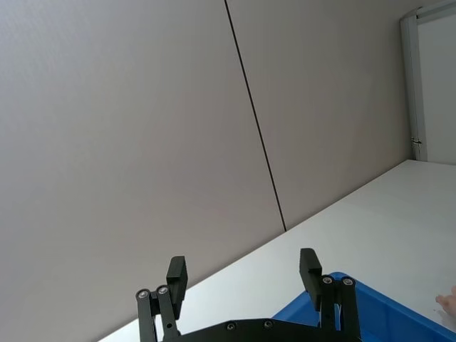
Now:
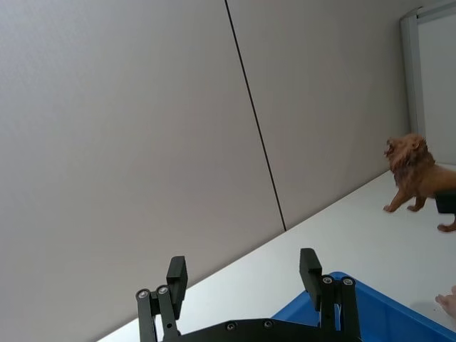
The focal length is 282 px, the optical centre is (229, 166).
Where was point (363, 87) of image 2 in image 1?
[363, 87]
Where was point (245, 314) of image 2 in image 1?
[245, 314]
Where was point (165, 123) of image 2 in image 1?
[165, 124]
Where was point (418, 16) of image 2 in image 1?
[418, 16]
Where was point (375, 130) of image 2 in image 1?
[376, 130]
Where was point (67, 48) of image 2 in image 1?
[67, 49]
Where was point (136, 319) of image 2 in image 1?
[136, 319]
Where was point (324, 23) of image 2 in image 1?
[324, 23]
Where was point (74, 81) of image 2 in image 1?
[74, 82]
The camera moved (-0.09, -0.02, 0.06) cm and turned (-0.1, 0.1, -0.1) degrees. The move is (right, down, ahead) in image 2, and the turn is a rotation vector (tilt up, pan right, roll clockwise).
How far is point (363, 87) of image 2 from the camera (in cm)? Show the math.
Match in image 1: (363, 87)
Lens distortion: small
Corrected for the turn = (363, 87) rotated by (0.1, -0.1, 0.1) degrees = (363, 87)
Shift in x = 363 - 363 = 0 px, too small to triangulate
Depth ≈ 64.3 cm
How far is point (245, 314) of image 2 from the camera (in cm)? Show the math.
Match in image 1: (245, 314)
Lens distortion: small
Corrected for the turn = (245, 314) rotated by (0.1, -0.1, 0.1) degrees = (244, 313)
Shift in x = 244 - 245 = -1 px, too small to triangulate
Depth ≈ 42.4 cm
